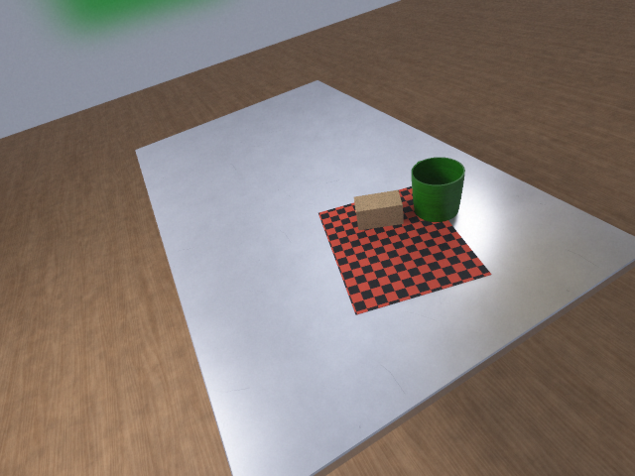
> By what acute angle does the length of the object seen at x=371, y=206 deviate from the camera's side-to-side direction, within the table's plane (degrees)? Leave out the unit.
1
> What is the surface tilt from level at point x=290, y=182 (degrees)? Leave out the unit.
0
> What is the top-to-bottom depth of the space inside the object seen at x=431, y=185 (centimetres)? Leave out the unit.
8
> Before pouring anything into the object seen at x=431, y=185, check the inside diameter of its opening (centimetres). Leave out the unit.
9
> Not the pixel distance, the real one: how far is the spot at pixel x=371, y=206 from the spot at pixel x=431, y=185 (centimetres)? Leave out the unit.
12
